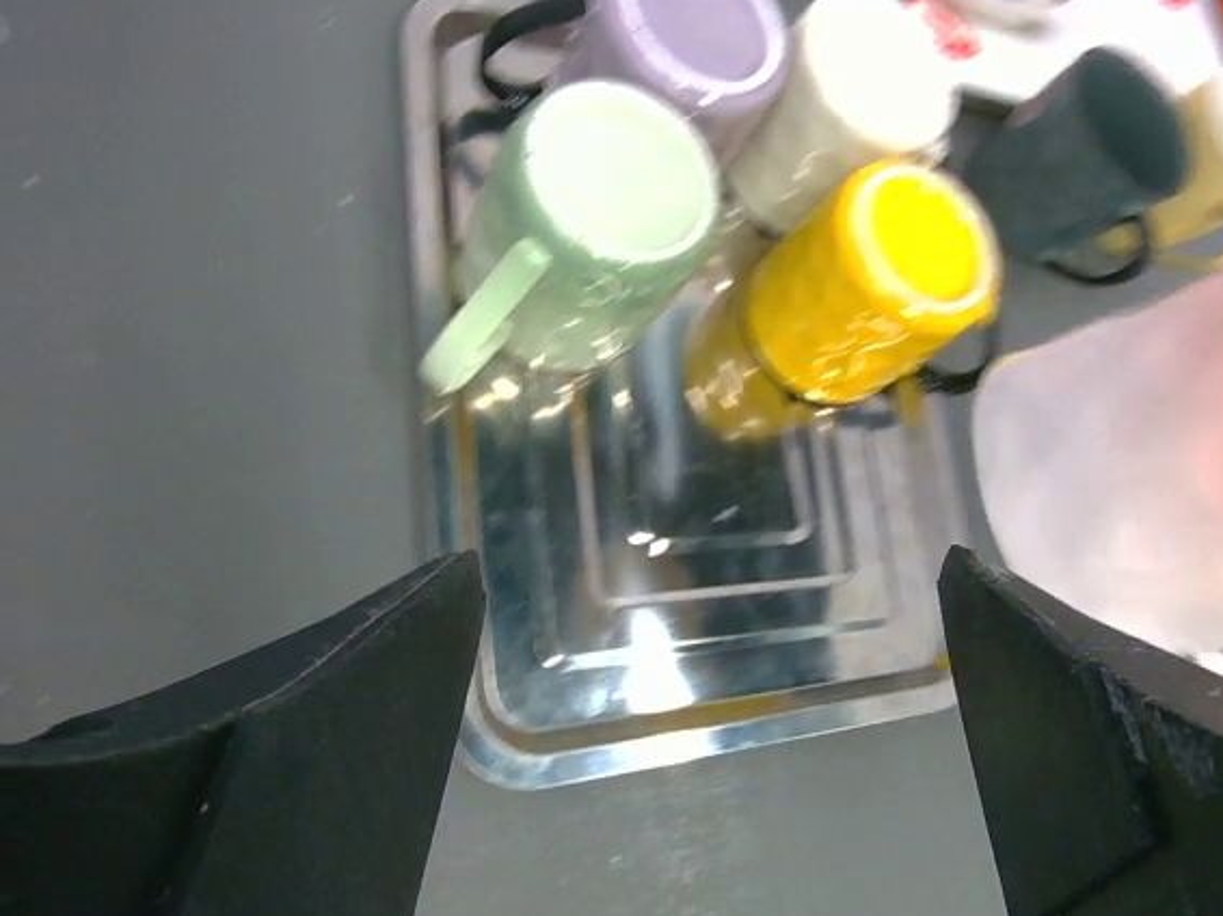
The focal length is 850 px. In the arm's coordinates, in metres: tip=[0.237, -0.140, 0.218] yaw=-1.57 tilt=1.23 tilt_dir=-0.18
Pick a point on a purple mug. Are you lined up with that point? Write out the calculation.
Purple mug: at (670, 24)
Going straight down, the gripper lands at: (484, 662)
Error right in the picture ≈ 0.034 m
Error up in the picture ≈ 0.235 m
Picture right, in the arm's axes = (cos(yaw), sin(yaw)) = (cos(-1.57), sin(-1.57)) = (0.001, -1.000)
Picture up, in the arm's axes = (-sin(yaw), cos(yaw)) = (1.000, 0.001)
Move = error right × picture right + error up × picture up = 0.034 × (0.001, -1.000) + 0.235 × (1.000, 0.001) = (0.235, -0.034) m
Target = tip + move = (0.237, -0.140) + (0.235, -0.034) = (0.472, -0.174) m
Distance to move = √(0.235² + (-0.034)²) = 0.237 m
Lined up (within 0.02 m)? 0.237 ≥ 0.02, so no
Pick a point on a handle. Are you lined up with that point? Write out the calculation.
Handle: at (472, 338)
Going straight down, the gripper lands at: (484, 662)
Error right in the picture ≈ -0.024 m
Error up in the picture ≈ 0.107 m
Picture right, in the arm's axes = (cos(yaw), sin(yaw)) = (cos(-1.57), sin(-1.57)) = (0.001, -1.000)
Picture up, in the arm's axes = (-sin(yaw), cos(yaw)) = (1.000, 0.001)
Move = error right × picture right + error up × picture up = -0.024 × (0.001, -1.000) + 0.107 × (1.000, 0.001) = (0.107, 0.024) m
Target = tip + move = (0.237, -0.140) + (0.107, 0.024) = (0.344, -0.116) m
Distance to move = √(0.107² + 0.024²) = 0.110 m
Lined up (within 0.02 m)? 0.110 ≥ 0.02, so no
